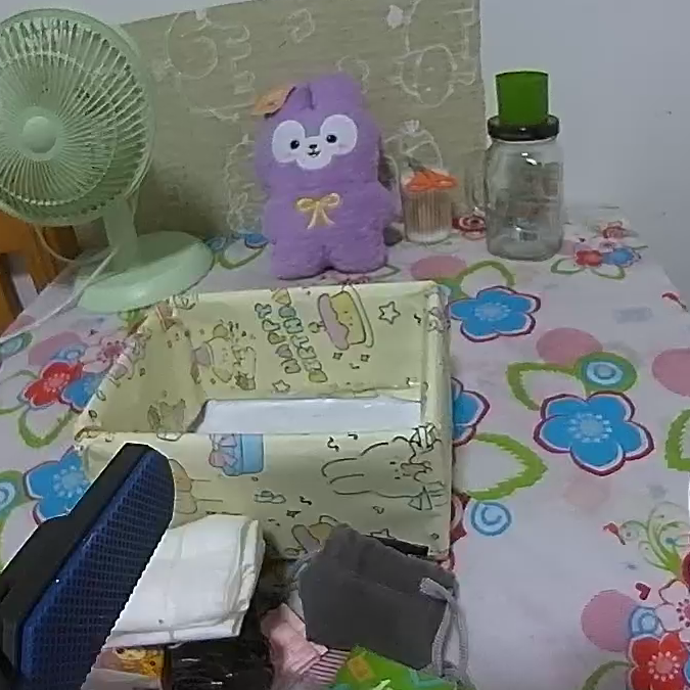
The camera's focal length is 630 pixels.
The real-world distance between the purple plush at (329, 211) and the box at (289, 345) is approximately 22.6cm.
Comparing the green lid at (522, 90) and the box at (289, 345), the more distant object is the green lid.
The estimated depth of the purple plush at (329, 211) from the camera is 61.9cm.
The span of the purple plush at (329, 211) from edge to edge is 12.1cm.
